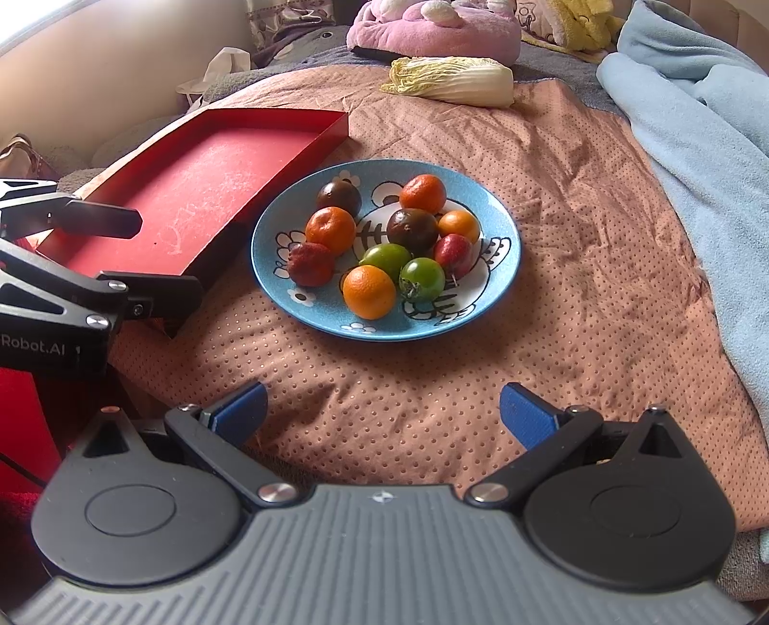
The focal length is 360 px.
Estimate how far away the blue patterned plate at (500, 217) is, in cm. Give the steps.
Real size ≈ 19.4 cm
Edge pixels: (249, 250), (522, 250)
Apparent size = 522 − 249 = 273 px
Depth = focal length × real size / apparent size = 360 × 19.4 / 273 = 25.6 cm
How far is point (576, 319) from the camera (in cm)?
22.2
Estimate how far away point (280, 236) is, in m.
0.279
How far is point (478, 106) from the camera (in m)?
0.459
